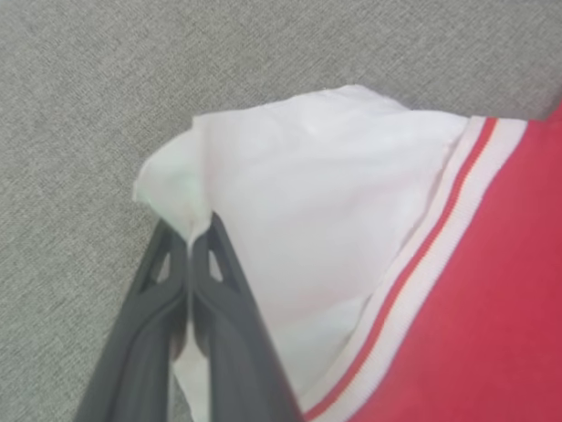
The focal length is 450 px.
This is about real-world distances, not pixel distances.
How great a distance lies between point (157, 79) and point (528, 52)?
0.16 m

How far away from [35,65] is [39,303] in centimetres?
11.3

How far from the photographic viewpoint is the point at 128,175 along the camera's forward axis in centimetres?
18.0

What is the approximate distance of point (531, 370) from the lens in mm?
174

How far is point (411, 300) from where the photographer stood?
0.18 m

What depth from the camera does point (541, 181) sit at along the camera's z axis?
0.19 meters

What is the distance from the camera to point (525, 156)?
0.627ft

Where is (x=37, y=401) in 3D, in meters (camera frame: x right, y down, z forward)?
(-0.090, 0.072, 0.158)

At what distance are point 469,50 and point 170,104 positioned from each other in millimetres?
131

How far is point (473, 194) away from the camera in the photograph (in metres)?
0.19

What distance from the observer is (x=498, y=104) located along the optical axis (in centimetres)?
19.7

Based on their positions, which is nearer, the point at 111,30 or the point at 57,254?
the point at 57,254

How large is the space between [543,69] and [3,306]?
24.4 cm

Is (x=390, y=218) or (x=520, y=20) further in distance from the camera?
(x=520, y=20)

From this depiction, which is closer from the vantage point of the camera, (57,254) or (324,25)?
(57,254)

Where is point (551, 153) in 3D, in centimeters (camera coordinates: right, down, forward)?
(10.6, -2.3, 19.2)

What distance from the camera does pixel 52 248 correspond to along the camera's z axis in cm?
17.2

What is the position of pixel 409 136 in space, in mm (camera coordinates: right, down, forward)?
(50, -30, 186)

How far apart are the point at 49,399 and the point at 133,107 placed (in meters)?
0.12

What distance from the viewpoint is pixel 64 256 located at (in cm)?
17.1
